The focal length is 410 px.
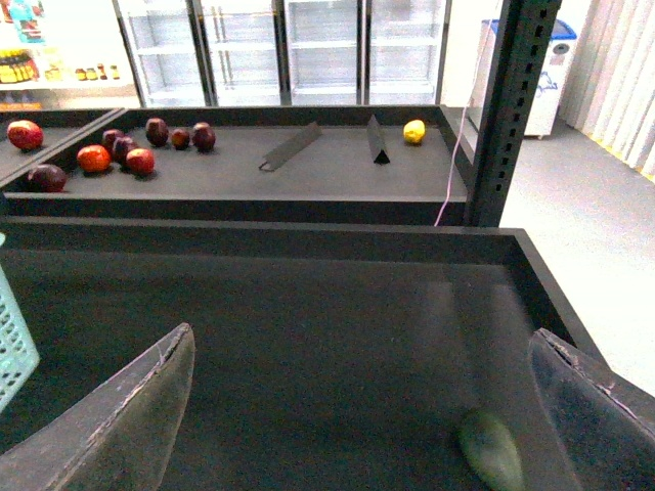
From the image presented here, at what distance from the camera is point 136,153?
117.1cm

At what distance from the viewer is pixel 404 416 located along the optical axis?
1.689ft

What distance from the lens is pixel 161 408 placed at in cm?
8.2

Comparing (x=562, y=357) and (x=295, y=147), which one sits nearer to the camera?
(x=562, y=357)

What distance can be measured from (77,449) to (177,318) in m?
0.66

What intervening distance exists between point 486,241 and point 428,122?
821 mm

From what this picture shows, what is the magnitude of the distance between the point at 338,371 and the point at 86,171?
1.05 metres

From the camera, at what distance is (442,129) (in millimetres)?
1347

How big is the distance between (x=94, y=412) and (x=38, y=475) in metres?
0.01

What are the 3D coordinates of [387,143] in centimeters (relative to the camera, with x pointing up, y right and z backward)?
(34.6, 19.3, -132.0)

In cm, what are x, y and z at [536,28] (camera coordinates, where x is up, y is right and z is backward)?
(32.4, 30.4, -58.7)

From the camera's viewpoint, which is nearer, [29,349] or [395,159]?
[29,349]

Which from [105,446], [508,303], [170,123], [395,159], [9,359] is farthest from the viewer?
[170,123]

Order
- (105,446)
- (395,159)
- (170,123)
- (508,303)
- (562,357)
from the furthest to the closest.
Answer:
(170,123)
(395,159)
(508,303)
(562,357)
(105,446)

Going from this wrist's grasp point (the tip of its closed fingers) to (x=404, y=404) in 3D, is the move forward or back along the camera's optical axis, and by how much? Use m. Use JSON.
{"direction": "forward", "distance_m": 0.430}

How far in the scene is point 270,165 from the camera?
3.853ft

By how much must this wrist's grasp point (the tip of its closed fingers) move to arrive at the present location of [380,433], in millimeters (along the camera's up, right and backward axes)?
(-201, 56, -396)

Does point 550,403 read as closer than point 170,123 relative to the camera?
Yes

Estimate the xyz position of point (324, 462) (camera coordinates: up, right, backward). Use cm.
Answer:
(-24.5, -0.3, -46.7)

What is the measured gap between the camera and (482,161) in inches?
28.99

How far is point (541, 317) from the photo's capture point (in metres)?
0.63

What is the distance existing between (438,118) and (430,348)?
40.65 inches

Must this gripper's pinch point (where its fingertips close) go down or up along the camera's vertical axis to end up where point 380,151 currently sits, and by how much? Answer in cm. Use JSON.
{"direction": "up", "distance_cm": 30.8}

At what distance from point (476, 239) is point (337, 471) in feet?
1.59

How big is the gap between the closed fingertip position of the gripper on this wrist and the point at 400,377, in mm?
503

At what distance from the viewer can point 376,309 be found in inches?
27.35

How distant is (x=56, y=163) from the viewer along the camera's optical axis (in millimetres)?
1168
